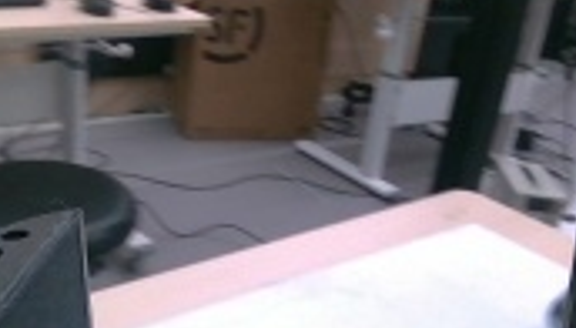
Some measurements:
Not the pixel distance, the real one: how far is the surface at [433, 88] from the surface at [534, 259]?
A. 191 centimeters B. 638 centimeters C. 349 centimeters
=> A
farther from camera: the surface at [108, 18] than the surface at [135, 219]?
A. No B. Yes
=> B
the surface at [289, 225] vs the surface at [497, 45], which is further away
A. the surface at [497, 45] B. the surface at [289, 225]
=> B
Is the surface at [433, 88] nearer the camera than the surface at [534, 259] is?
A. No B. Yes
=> A
